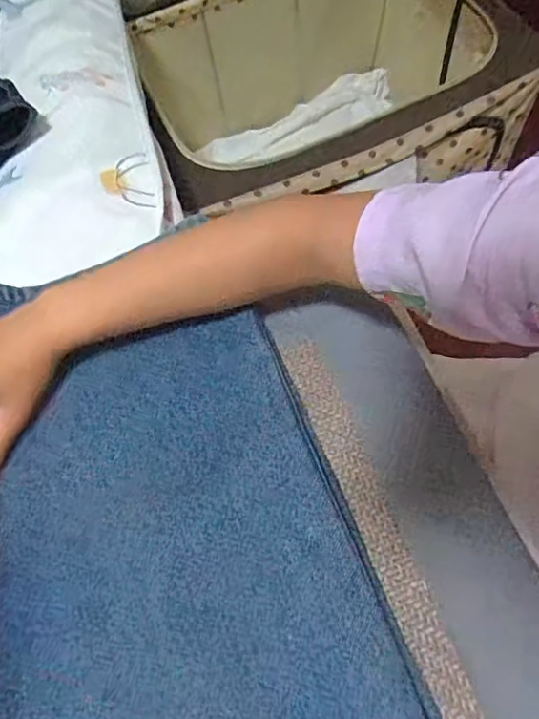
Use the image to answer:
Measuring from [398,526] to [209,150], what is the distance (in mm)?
920

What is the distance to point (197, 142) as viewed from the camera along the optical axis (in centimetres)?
104.8

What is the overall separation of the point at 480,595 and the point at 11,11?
0.754 m

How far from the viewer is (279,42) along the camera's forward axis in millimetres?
954

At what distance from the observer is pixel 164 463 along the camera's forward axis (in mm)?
324

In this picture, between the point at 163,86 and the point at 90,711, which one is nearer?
the point at 90,711

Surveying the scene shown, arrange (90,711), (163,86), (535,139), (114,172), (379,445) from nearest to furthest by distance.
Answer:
(90,711) < (379,445) < (114,172) < (535,139) < (163,86)

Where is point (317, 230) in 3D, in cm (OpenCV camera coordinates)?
(2.5, -7.1, 30.1)

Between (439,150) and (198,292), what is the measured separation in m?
0.523

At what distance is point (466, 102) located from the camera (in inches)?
27.62

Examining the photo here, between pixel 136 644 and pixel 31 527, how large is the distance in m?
0.090

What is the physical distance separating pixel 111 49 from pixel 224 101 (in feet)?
1.487

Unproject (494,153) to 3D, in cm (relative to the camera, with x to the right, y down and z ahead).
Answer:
(30.9, -28.7, 77.1)

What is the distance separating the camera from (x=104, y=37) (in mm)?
590

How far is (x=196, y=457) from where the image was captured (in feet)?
1.056

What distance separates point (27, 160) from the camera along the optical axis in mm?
488

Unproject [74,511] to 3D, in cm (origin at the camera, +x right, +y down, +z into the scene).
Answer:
(-11.6, 8.9, 31.8)

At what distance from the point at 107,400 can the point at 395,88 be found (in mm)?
990

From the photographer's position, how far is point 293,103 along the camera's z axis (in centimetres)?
107.8

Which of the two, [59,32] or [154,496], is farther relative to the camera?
[59,32]

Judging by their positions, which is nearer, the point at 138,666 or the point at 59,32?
the point at 138,666

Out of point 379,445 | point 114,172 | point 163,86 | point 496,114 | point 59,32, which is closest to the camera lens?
point 379,445

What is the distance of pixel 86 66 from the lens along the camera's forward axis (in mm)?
559
